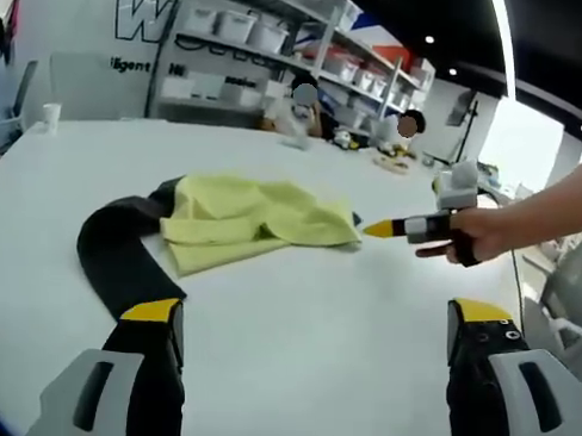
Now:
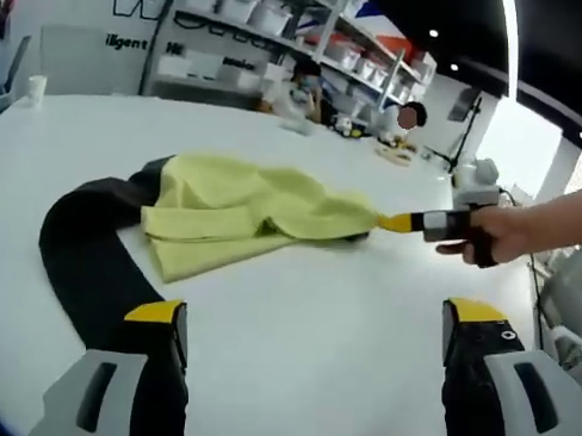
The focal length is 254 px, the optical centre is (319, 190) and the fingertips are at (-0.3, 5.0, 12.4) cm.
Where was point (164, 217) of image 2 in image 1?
[179, 227]
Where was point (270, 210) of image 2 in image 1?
[267, 218]
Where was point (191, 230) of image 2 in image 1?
[201, 236]
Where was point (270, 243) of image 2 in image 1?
[269, 245]
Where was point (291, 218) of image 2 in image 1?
[286, 225]
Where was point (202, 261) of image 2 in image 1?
[210, 260]
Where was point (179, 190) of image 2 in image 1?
[190, 204]
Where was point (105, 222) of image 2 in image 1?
[131, 231]
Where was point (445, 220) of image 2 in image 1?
[425, 225]
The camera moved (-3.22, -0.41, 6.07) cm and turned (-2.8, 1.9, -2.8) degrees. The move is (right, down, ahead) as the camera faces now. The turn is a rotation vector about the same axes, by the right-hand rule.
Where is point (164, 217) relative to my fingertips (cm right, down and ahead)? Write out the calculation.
In image 1: (179, 227)
Lens distortion: too large to triangulate
Depth ~ 23.7 cm
Right of the camera ~ -16.7 cm
Down from the camera ~ 3.0 cm
From the fingertips = (right, down, depth) - fingertips = (-16.7, 3.0, 23.7) - (-0.3, 5.0, 12.4) = (-16.4, -2.0, 11.3) cm
Is that point where the fingertips would close? no
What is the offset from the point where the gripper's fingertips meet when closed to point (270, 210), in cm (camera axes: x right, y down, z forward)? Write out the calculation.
In image 1: (267, 218)
Lens distortion: small
With the camera's turn undone = (267, 218) rotated by (2.8, -1.9, 2.8) degrees = (257, 203)
Disparity in x = 257 - 270 = -13 px
Pixels from centre = 257 - 319 = -62 px
Depth = (focal length * move right - pixels from centre * move ahead) / disparity = (254 * (-3.22) - (-62) * 6.07) / (-13) = (-817.88 - (-376.34)) / (-13) = -441.54 / (-13) = 34.0 cm
Right of the camera = (x - centre x) * depth / focal length = (270 - 319) * 34.0 / 254 = -6.6 cm
Down from the camera = (y - centre y) * depth / focal length = (210 - 190) * 34.0 / 254 = 2.7 cm
From the fingertips = (right, down, depth) - fingertips = (-6.6, 2.7, 34.0) - (-0.3, 5.0, 12.4) = (-6.3, -2.3, 21.6) cm
Is that point where the fingertips would close? no
